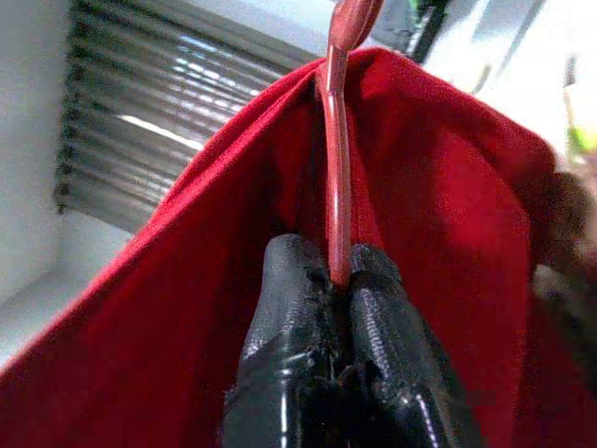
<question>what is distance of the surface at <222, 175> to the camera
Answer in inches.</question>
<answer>4.0 in or so.</answer>
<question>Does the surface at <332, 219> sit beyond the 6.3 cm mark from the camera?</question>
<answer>Yes.</answer>
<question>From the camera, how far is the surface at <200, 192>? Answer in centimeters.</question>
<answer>It's about 9.5 cm away.</answer>
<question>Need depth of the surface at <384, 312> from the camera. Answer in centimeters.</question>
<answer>It's 6.6 cm away.</answer>
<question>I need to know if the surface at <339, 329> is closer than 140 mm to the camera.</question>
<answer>Yes.</answer>
